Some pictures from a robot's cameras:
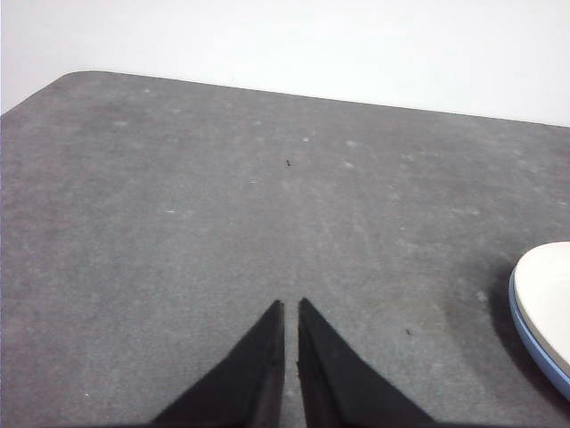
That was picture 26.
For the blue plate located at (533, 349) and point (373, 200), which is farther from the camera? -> point (373, 200)
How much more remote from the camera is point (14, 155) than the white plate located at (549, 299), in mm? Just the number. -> 108
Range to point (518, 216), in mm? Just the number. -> 450
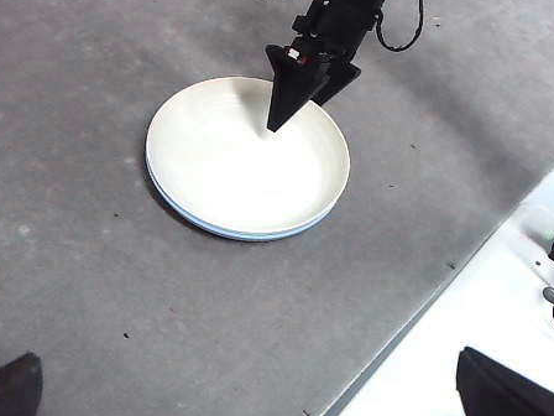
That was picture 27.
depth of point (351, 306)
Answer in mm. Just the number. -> 508
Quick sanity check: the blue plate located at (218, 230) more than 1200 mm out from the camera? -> no
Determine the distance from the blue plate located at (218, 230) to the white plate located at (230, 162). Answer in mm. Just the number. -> 88
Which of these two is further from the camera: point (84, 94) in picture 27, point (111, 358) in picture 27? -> point (84, 94) in picture 27
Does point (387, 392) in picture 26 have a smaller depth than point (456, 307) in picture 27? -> yes
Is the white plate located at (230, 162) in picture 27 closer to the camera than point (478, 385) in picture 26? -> no
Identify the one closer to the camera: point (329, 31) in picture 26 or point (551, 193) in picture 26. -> point (551, 193) in picture 26
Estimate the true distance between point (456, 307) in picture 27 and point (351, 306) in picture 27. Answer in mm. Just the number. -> 103
